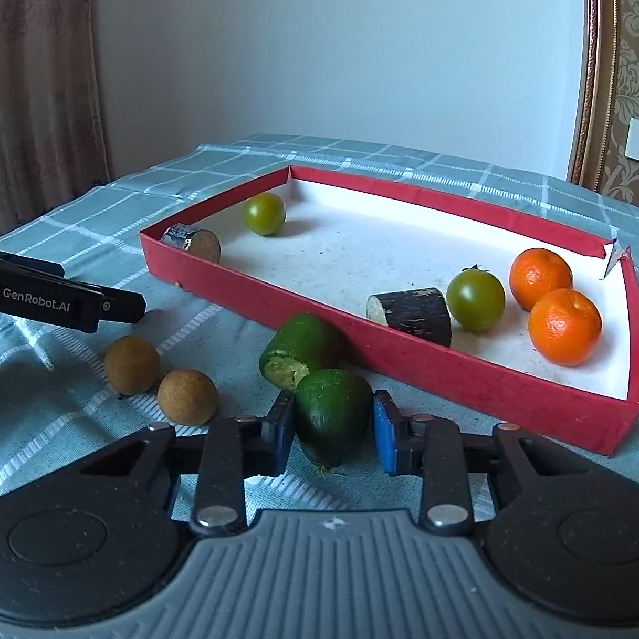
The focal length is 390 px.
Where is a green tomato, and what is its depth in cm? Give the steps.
Position in the image: (475, 296)
Endpoints: (454, 277), (498, 321)
Apparent size = √((498 − 454)² + (321 − 277)²) = 62 px
True size ≈ 3.5 cm
Depth = focal length × true size ÷ apparent size = 390 × 3.5 ÷ 62 = 22.0 cm
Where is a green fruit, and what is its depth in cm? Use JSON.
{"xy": [332, 398], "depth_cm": 12.9}
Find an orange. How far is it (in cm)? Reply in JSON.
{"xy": [566, 324], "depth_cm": 18.1}
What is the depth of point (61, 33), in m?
0.69
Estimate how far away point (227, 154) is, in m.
0.60
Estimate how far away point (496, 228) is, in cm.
30.5
